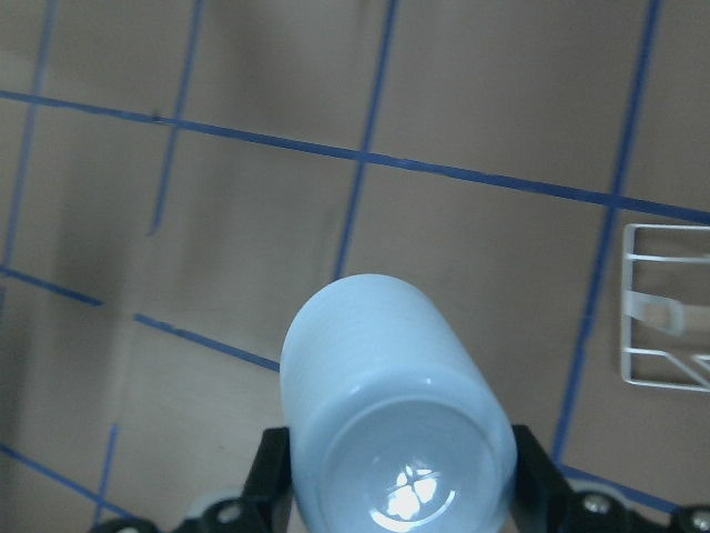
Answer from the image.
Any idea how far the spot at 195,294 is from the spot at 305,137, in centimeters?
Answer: About 22.3 centimeters apart.
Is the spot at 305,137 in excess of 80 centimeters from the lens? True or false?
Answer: false
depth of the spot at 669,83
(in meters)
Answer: Around 0.433 meters.
